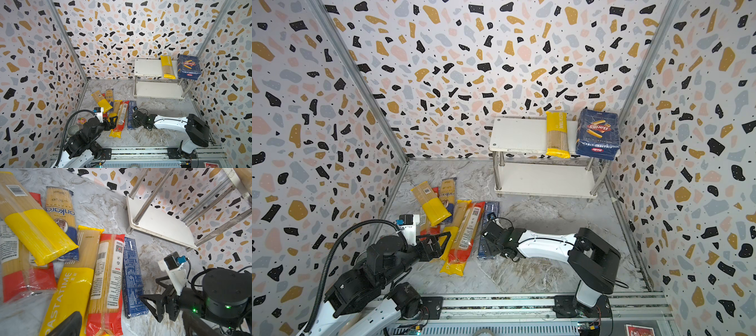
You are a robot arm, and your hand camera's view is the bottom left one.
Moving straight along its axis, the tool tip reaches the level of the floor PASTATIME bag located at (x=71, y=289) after 5 inches.
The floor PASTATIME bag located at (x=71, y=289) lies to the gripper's left.
